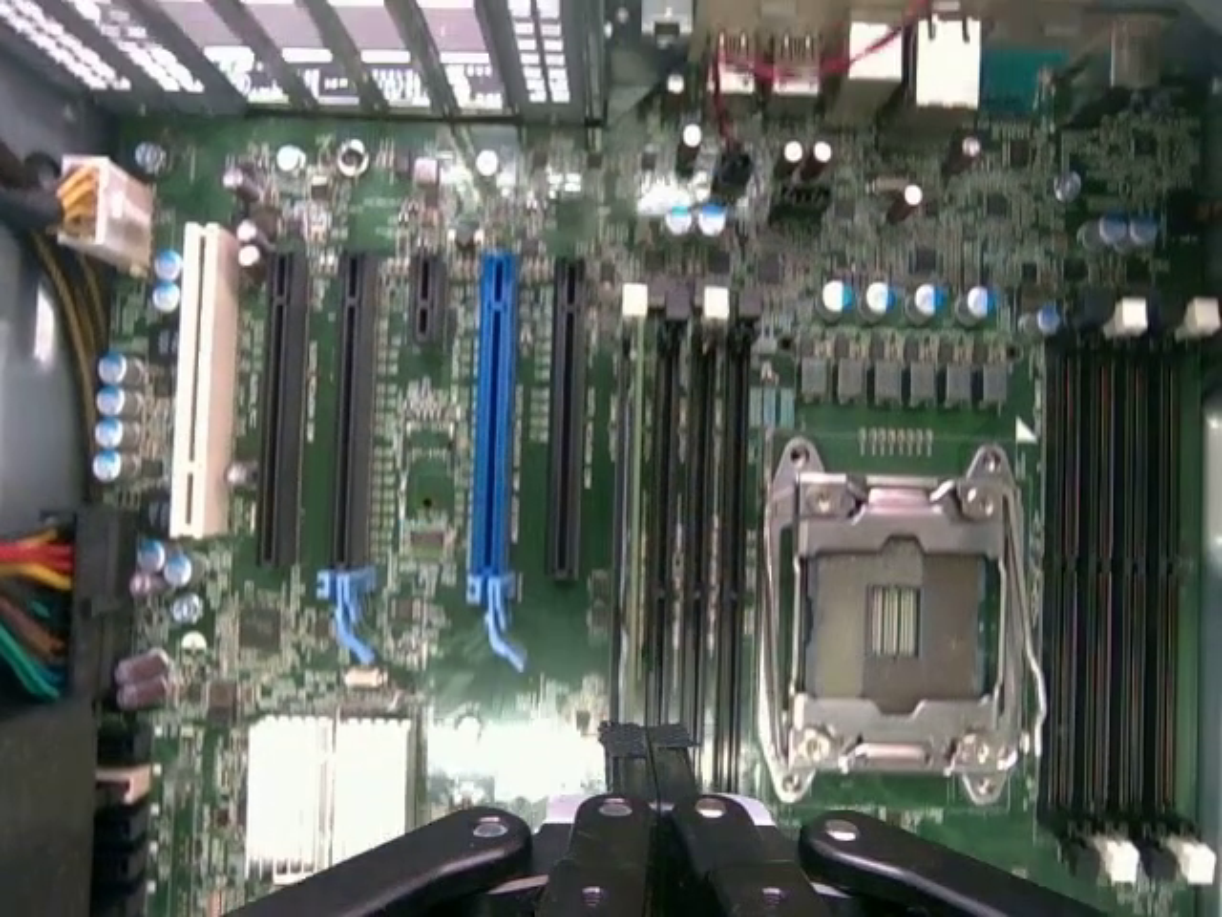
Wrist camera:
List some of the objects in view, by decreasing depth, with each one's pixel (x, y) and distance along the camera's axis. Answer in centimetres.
green motherboard: [516, 413], 22.2 cm
black memory slot: [625, 482], 22.0 cm
black memory slot: [734, 472], 22.0 cm
black memory slot: [699, 480], 22.0 cm
black expansion slot: [568, 360], 21.9 cm
black memory slot: [1163, 608], 21.9 cm
black memory slot: [659, 595], 21.8 cm
black expansion slot: [287, 331], 21.7 cm
black memory slot: [1054, 778], 21.6 cm
black expansion slot: [358, 277], 21.5 cm
black expansion slot: [428, 277], 21.3 cm
blue expansion slot: [489, 574], 21.0 cm
white expansion slot: [209, 319], 20.9 cm
silver heatsink: [321, 793], 20.8 cm
red wire: [829, 67], 20.8 cm

